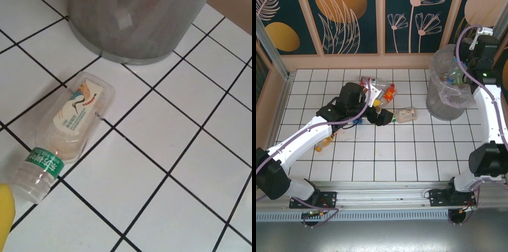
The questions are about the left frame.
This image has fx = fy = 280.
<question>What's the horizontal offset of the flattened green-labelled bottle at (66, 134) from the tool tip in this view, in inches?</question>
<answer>3.5 inches to the left, more or less.</answer>
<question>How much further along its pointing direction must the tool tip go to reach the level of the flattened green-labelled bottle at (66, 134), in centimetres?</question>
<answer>Roughly 18.6 centimetres ahead of the tips.</answer>
